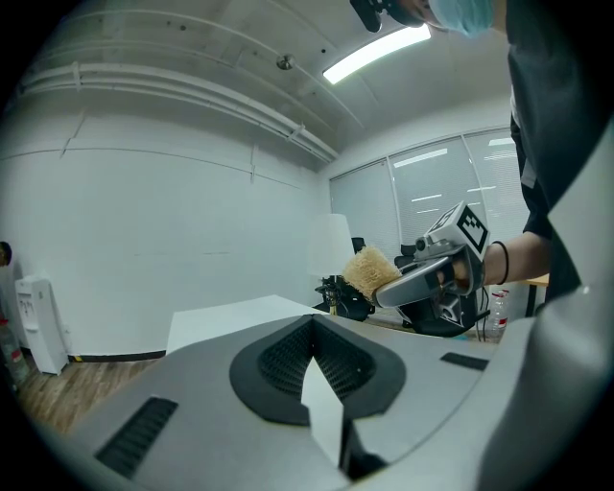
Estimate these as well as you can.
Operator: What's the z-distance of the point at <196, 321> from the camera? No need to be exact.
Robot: 0.5 meters.
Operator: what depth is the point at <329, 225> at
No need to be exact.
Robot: 0.4 meters.
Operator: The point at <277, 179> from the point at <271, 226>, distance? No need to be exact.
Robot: 0.7 meters.
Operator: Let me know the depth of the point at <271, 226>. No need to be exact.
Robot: 1.9 meters.
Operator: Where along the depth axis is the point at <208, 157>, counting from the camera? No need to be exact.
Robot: 1.3 meters.
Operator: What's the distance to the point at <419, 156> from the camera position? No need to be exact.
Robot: 1.4 meters.
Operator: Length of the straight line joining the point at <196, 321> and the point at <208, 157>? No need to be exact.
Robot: 1.7 meters.
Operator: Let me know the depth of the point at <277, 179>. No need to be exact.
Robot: 2.0 meters.
